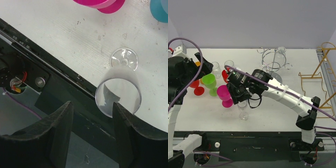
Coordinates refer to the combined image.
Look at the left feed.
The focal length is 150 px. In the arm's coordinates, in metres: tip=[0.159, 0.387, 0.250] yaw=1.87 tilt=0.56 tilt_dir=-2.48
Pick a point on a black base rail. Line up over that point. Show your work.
Black base rail: at (63, 80)
Going straight down, the gripper lands at: (98, 90)
Offset right in the picture ≈ -0.139 m
Offset up in the picture ≈ -0.069 m (as if seen from straight overhead; perspective puts the point's pixel above the landing spot)
Picture right, in the arm's axes = (cos(yaw), sin(yaw)) = (cos(1.87), sin(1.87)) = (-0.295, 0.956)
Picture up, in the arm's axes = (-sin(yaw), cos(yaw)) = (-0.956, -0.295)
Move = offset right × picture right + offset up × picture up = -0.139 × (-0.295, 0.956) + (-0.069) × (-0.956, -0.295) = (0.107, -0.113) m
New position = tip + move = (0.159, 0.387) + (0.107, -0.113) = (0.266, 0.274) m
Distance to move = √(0.107² + (-0.113)²) = 0.156 m
Lined up before the move (within 0.02 m)? 0.156 ≥ 0.02, so no
